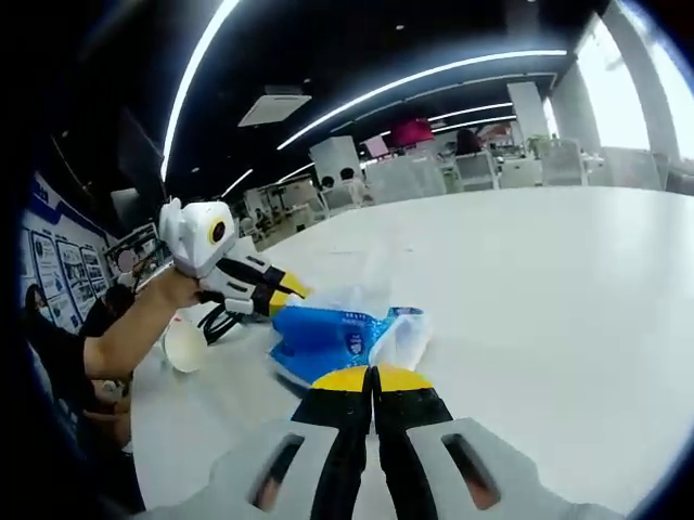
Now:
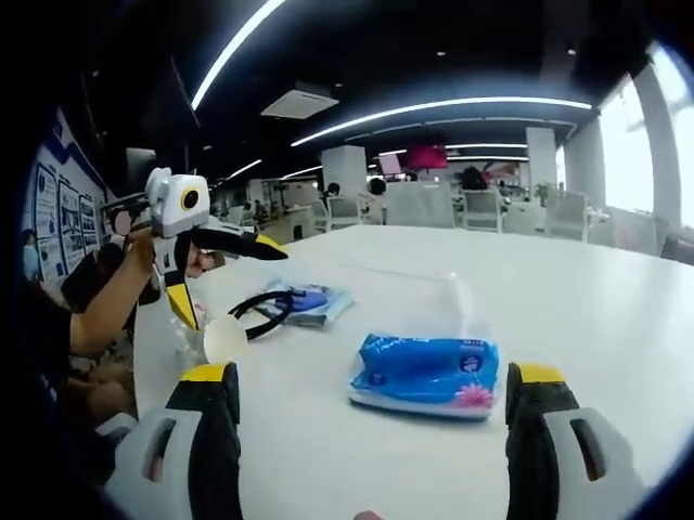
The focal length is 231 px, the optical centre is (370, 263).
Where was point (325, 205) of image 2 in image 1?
[321, 199]
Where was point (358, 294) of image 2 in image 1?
[315, 279]
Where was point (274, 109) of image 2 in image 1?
[251, 119]
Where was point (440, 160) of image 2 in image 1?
[426, 133]
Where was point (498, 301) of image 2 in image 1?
[461, 261]
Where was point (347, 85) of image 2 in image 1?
[315, 79]
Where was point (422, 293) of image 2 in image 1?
[377, 266]
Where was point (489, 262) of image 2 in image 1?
[463, 221]
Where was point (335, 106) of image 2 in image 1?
[310, 102]
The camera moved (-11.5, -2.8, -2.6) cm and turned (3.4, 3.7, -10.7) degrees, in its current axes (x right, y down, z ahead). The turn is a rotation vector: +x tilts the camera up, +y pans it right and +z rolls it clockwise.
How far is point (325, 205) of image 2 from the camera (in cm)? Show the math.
Same point in image 1: (321, 199)
Lens distortion: small
Without the rotation = (321, 199) rotated by (-3.4, -3.7, 10.7) degrees = (318, 203)
Disparity in x = 318 - 325 = -7 px, too small to triangulate
Estimated depth ≈ 349.9 cm
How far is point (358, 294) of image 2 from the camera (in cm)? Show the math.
Same point in image 1: (315, 279)
Lens distortion: small
Without the rotation = (315, 279) rotated by (-3.4, -3.7, 10.7) degrees = (295, 281)
Disparity in x = 295 - 358 = -63 px
Pixels from centre = 295 - 370 = -75 px
Depth = (focal length × move right - pixels from centre × move ahead) / disparity = (231 × (-11.5) - (-75) × (-2.6)) / (-63) = (-2656.5 - 195) / (-63) = -2851.5 / (-63) = 45.3 cm
